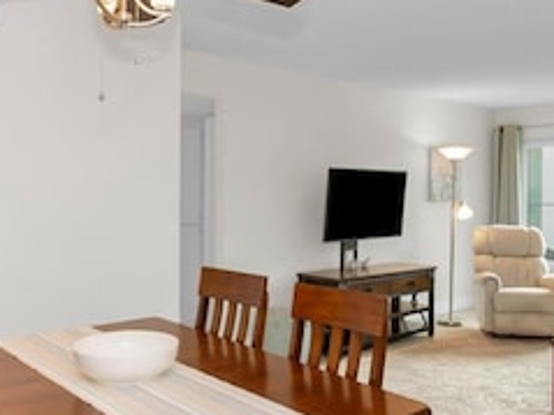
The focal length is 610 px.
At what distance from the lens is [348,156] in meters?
5.86

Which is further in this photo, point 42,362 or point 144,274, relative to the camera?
point 144,274

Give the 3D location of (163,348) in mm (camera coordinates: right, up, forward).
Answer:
(-354, -434, 1851)

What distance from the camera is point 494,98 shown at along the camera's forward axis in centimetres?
669

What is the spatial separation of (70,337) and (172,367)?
0.54 m

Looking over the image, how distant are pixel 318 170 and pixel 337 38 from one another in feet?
5.27

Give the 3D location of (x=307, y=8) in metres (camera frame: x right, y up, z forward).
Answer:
(0.16, 1.15, 3.53)

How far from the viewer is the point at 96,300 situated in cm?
313

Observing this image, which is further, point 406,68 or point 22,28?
point 406,68

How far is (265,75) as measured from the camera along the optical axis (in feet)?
16.8

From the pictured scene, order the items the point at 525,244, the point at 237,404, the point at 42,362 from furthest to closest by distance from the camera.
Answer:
the point at 525,244, the point at 42,362, the point at 237,404

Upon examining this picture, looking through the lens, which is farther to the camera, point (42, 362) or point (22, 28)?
point (22, 28)

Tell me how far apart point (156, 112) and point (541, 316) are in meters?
3.92

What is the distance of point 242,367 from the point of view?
200 centimetres

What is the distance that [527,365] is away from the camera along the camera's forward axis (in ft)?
15.6

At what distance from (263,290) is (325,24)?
2178mm

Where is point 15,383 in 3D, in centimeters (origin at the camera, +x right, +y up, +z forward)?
(-78, -52, 176)

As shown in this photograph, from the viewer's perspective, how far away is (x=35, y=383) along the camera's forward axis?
176 centimetres

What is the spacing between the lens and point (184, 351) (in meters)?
2.18

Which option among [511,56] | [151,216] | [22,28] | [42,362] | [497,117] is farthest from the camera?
[497,117]

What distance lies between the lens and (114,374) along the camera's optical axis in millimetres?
1767

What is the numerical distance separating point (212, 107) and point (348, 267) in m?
1.90

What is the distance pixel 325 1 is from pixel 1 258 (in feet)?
7.15
